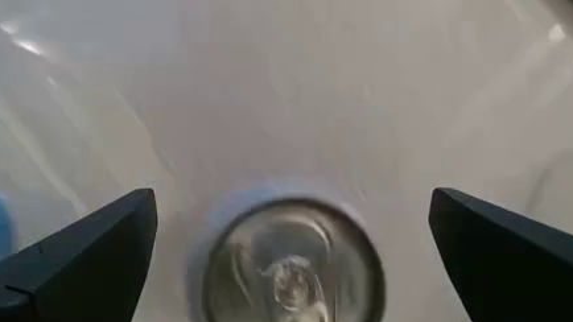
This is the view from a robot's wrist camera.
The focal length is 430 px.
[request] Could you estimate how far the spot at 219,313 is from the camera? Spell it out.
[reply] Twenty-five centimetres.
[request] please estimate depth for the spot at 483,133
Spell it out.
[reply] Twenty-eight centimetres.
[request] Can you tell how far the spot at 523,33 is from the camera? Spell it out.
[reply] Thirty centimetres.
[request] Could you estimate how far the spot at 184,143 is from the camera? Spell it out.
[reply] Twenty-six centimetres.
[request] the spot at 462,38 further than 40 centimetres from cam
[reply] No.
[request] How far is the spot at 545,193 from where the picture was taken? Spell it out.
[reply] Twenty-eight centimetres.
[request] What's the as-the-crow-flies distance from the spot at 219,313 to the spot at 250,318? Spell it out.
[reply] Two centimetres.
[request] Could you estimate how far the spot at 250,318 is from the camera? Spell it out.
[reply] Twenty-five centimetres.
